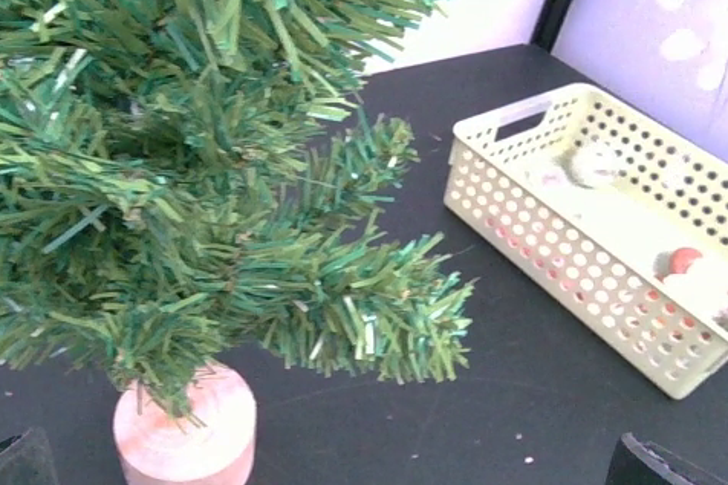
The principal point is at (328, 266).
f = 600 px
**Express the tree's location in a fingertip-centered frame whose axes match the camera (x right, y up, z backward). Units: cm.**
[-6.8, 8.4, -7.2]

